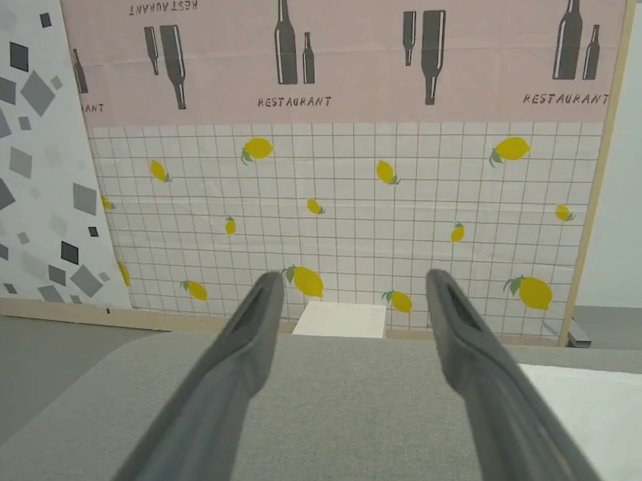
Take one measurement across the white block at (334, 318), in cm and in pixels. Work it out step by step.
Physical size ≈ 21.8 cm
Opposite edges: (301, 317), (384, 321)
Size in the image = √((384 − 301)² + (321 − 317)²) = 83 px
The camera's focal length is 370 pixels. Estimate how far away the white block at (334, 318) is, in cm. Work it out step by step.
Depth = focal length × physical size / size in the image = 370 × 21.8 / 83 = 97.2 cm
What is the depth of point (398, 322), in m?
1.03
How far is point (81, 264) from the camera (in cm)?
112.9
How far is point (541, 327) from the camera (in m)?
0.96
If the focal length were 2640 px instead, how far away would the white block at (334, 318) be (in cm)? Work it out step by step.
Depth = focal length × physical size / size in the image = 2640 × 21.8 / 83 = 693.4 cm
